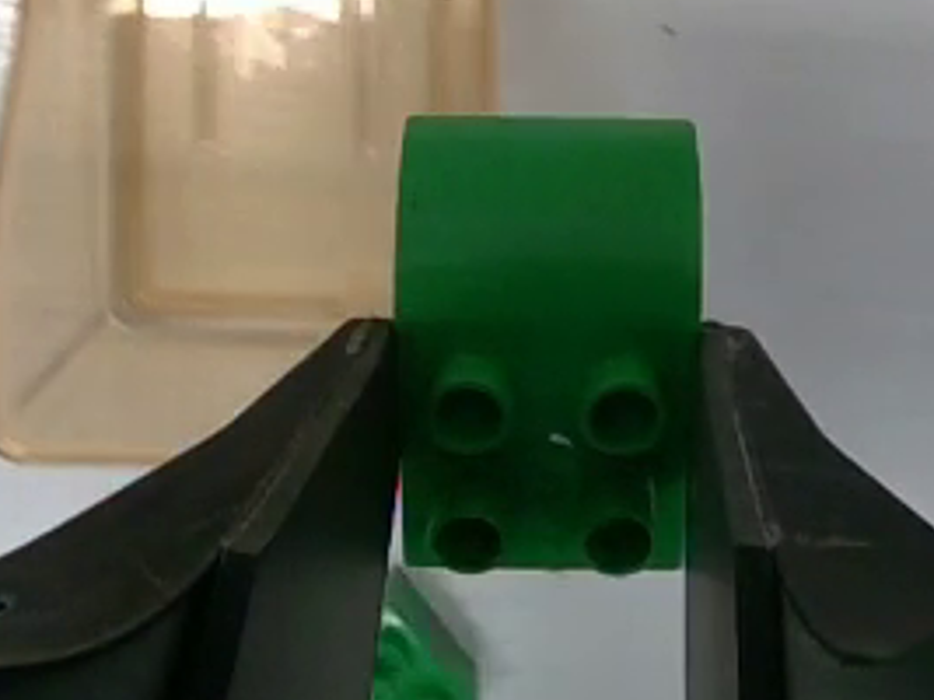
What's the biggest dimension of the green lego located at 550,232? 48 millimetres.
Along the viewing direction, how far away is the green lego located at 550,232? 141 millimetres.
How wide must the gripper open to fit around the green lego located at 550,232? 30 millimetres.
